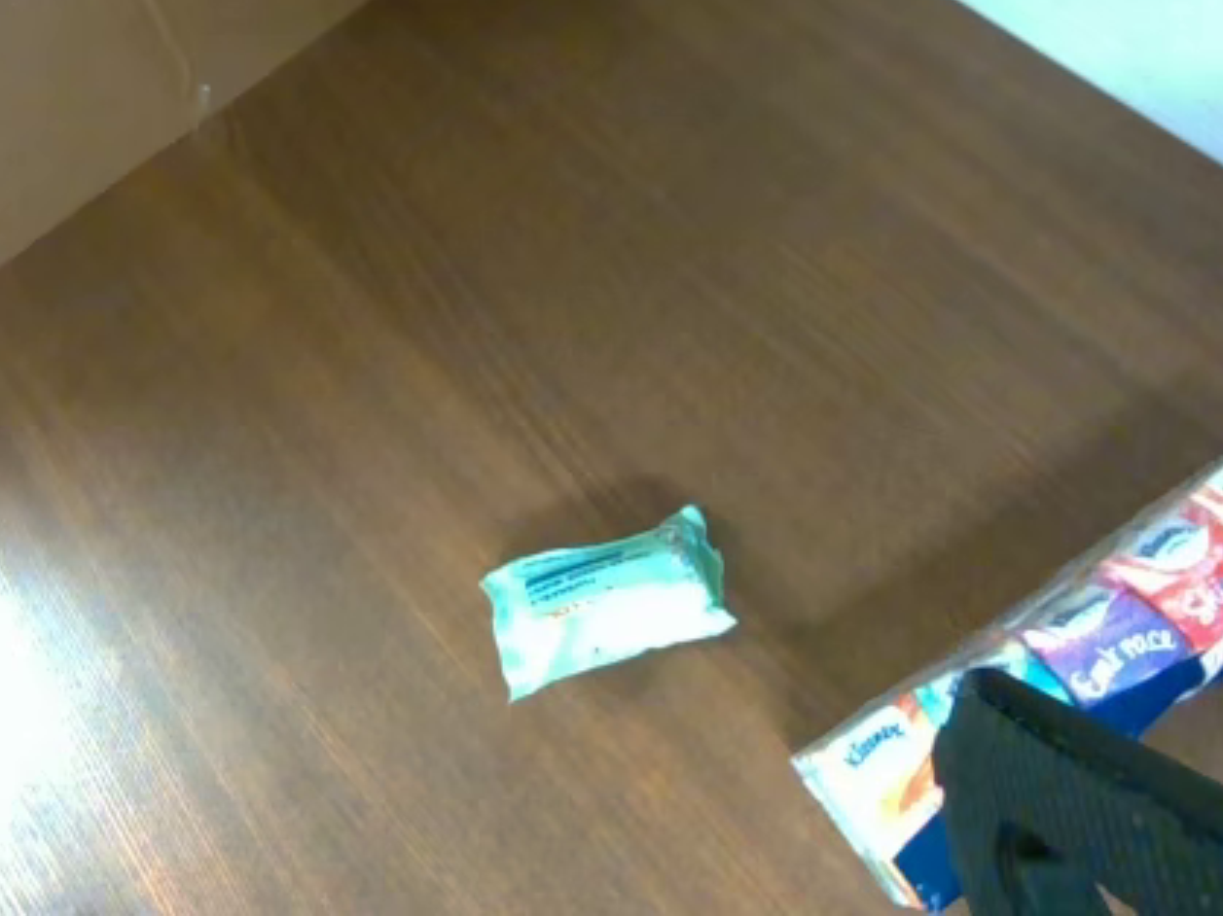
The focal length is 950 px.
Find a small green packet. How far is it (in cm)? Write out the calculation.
Position in the image: (599, 605)
Opposite edges: (497, 636), (722, 563)
Size in the image = sqrt((722 - 497)^2 + (636 - 563)^2) = 237 px
Physical size: about 11.5 cm
Depth = focal length * physical size / size in the image = 950 * 11.5 / 237 = 46.1 cm
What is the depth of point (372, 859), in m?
0.46
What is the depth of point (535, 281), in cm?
57.1
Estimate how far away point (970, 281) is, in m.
0.54
